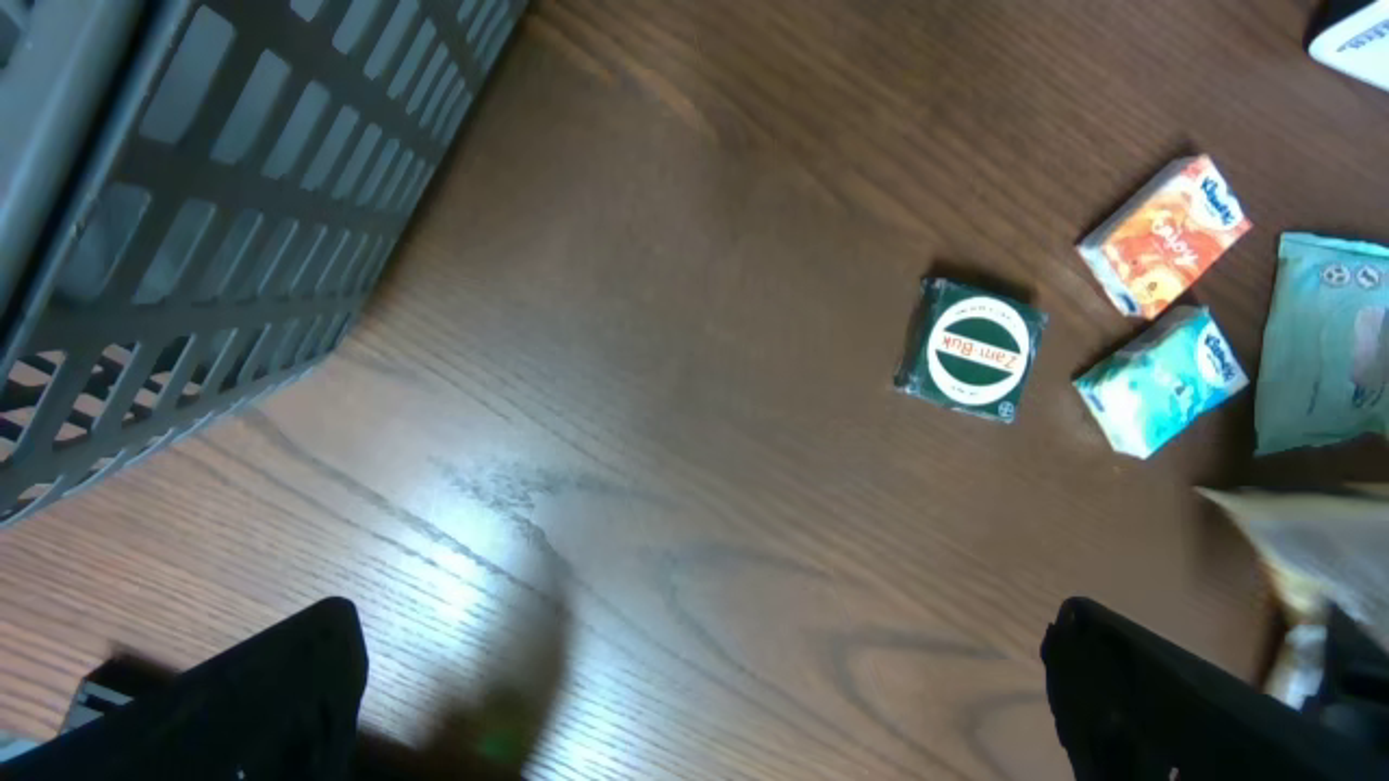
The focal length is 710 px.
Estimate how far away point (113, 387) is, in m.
0.168
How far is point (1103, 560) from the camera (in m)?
0.414
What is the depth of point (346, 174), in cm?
23.5
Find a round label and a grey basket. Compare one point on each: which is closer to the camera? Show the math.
Round label: at (982, 339), depth ≈ 36.3 cm
Grey basket: at (263, 150), depth ≈ 17.3 cm
Depths: 17.3 < 36.3
Answer: grey basket
